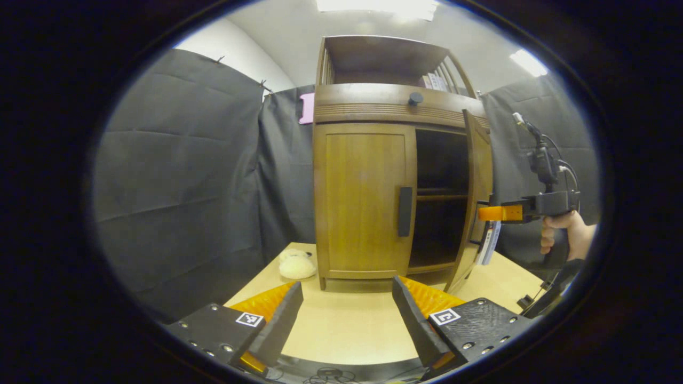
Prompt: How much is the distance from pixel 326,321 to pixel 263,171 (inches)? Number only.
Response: 39.4

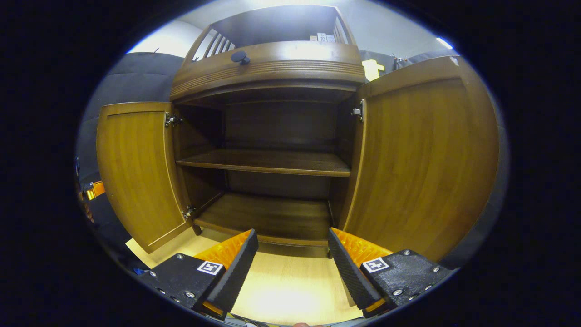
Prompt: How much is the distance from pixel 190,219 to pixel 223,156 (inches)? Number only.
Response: 12.1

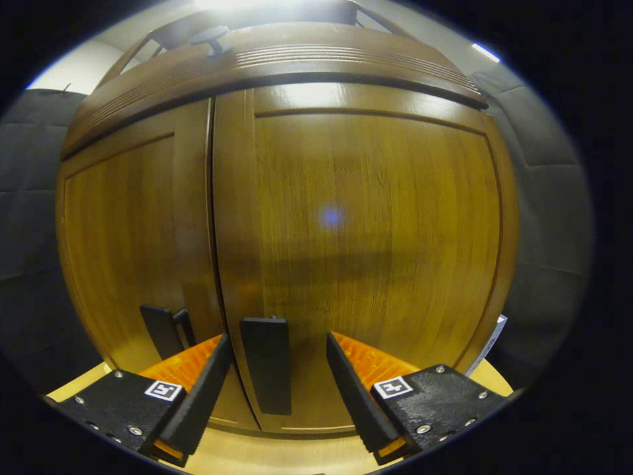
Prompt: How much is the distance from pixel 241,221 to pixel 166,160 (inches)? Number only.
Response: 3.4

